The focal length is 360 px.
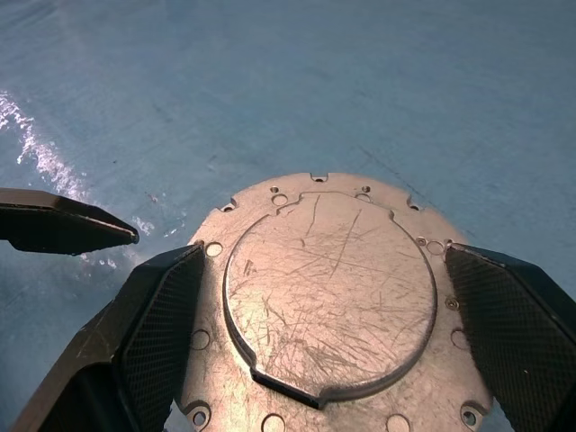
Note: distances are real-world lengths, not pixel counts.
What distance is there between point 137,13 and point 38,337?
34.2cm

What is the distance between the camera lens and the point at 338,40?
0.292 metres

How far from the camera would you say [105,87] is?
0.281 m

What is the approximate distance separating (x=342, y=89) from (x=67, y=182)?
7.48 inches

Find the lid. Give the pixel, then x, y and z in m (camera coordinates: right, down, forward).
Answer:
(329, 288), at (0.012, 0.019, 0.091)

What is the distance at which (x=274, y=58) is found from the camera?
0.283 metres

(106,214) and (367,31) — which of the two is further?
(367,31)

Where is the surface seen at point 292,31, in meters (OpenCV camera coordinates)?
(0.008, -0.161, 0.309)

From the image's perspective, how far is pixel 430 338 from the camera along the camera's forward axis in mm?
86

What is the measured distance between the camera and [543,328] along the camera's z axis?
0.065 m

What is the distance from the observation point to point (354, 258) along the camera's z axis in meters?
0.097

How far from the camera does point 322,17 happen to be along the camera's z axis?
0.321 metres

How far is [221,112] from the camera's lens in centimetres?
24.6

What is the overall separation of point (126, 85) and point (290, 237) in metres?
0.243

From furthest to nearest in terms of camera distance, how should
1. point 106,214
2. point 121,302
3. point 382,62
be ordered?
point 382,62
point 106,214
point 121,302

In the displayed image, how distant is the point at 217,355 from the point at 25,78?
0.339 m

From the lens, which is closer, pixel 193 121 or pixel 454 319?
pixel 454 319

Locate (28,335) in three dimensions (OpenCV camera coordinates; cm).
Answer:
(-11.4, 5.3, 15.7)
